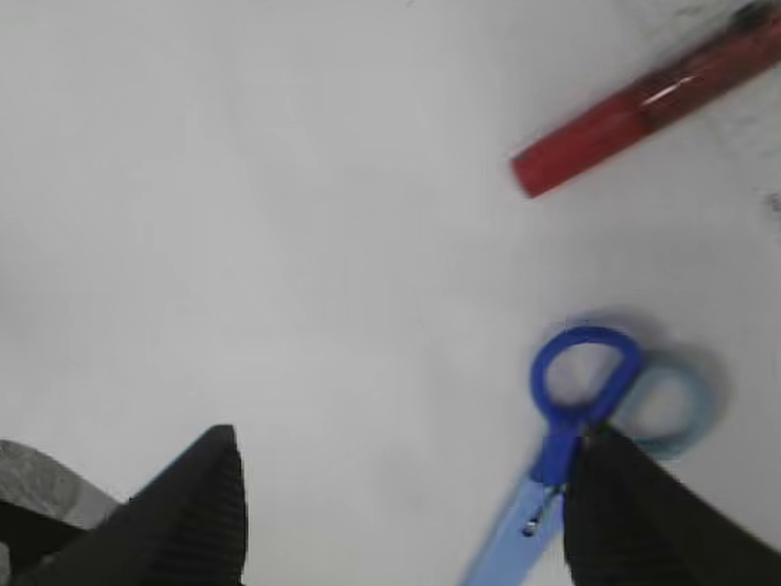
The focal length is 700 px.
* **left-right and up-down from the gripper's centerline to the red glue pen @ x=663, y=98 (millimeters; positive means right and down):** (+64, -46)
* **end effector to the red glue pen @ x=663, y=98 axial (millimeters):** 72
